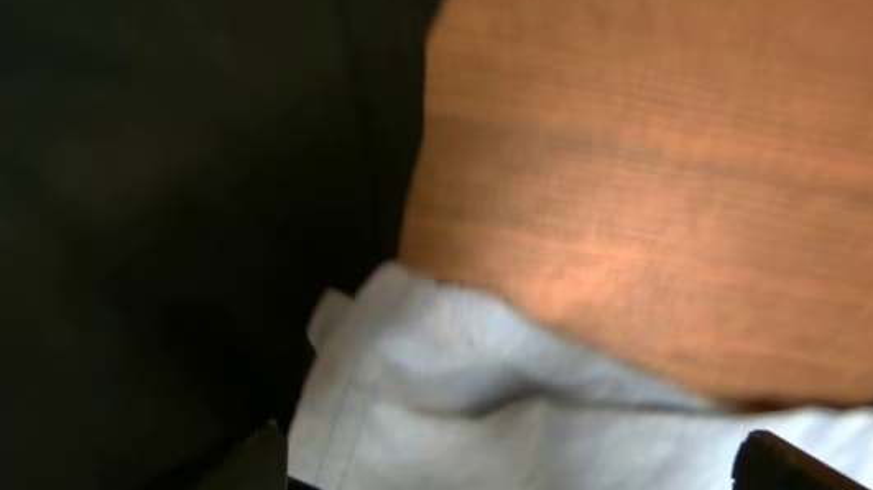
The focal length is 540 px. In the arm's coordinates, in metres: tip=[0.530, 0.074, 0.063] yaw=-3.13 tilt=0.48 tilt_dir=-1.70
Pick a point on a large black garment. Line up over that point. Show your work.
Large black garment: pixel (204, 87)
Going straight down, the gripper lands at: (496, 383)
Gap right in the picture ≈ -0.078 m
Gap up in the picture ≈ 0.079 m
Picture right, in the arm's axes = (cos(yaw), sin(yaw)) = (cos(-3.13), sin(-3.13)) = (-1.000, -0.012)
Picture up, in the arm's axes = (-sin(yaw), cos(yaw)) = (0.012, -1.000)
Move = gap right · picture right + gap up · picture up = -0.078 · (-1.000, -0.012) + 0.079 · (0.012, -1.000) = (0.079, -0.078) m
New position = tip + move = (0.530, 0.074) + (0.079, -0.078) = (0.609, -0.004) m
Distance to move = √(0.079² + (-0.078)²) = 0.111 m
Lined up before moving (within 0.02 m)? 0.111 ≥ 0.02, so no
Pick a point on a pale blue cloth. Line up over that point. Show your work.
Pale blue cloth: pixel (492, 443)
Going straight down, the gripper lands at: (496, 383)
Gap right in the picture ≈ -0.001 m
Gap up in the picture ≈ -0.015 m
Picture right, in the arm's axes = (cos(yaw), sin(yaw)) = (cos(-3.13), sin(-3.13)) = (-1.000, -0.012)
Picture up, in the arm's axes = (-sin(yaw), cos(yaw)) = (0.012, -1.000)
Move = gap right · picture right + gap up · picture up = -0.001 · (-1.000, -0.012) + (-0.015) · (0.012, -1.000) = (0.001, 0.015) m
New position = tip + move = (0.530, 0.074) + (0.001, 0.015) = (0.531, 0.089) m
Distance to move = √(0.001² + 0.015²) = 0.015 m
Lined up before moving (within 0.02 m)? 0.015 < 0.02, so yes
